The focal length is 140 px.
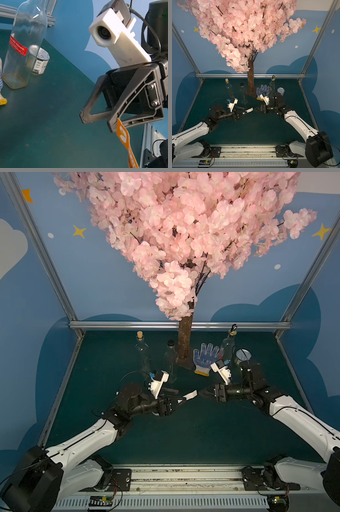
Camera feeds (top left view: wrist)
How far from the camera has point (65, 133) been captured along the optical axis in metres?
0.364

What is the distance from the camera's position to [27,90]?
1.353ft

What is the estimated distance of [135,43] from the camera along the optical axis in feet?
0.576

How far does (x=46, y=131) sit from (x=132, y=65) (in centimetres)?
25.5

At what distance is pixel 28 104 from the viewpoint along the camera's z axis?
1.235ft

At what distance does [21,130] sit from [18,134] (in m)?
0.011

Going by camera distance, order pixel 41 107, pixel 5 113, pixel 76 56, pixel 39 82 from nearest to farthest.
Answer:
pixel 5 113
pixel 41 107
pixel 39 82
pixel 76 56

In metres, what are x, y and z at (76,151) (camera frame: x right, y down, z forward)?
(-0.018, 0.163, 0.341)

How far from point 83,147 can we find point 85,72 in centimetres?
43.0

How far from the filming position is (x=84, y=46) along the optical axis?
706mm

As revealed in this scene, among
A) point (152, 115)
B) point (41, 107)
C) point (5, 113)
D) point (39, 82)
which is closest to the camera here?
point (152, 115)

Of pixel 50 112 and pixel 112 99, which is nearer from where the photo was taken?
pixel 112 99

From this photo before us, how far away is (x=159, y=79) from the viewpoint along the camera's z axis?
0.539 feet

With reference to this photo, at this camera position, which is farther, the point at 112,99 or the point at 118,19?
the point at 112,99

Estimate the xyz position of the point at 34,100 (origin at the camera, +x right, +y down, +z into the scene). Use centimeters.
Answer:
(-13.7, 4.5, 39.7)

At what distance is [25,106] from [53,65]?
0.828ft

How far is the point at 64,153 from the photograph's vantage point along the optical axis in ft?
1.055

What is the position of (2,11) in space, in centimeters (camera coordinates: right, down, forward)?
(-27.7, -23.1, 53.2)

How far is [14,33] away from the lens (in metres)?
0.331

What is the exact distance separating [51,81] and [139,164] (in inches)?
15.69

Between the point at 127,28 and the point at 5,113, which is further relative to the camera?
the point at 5,113

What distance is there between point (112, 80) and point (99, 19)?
0.081 metres

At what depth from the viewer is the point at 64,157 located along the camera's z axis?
0.314 meters
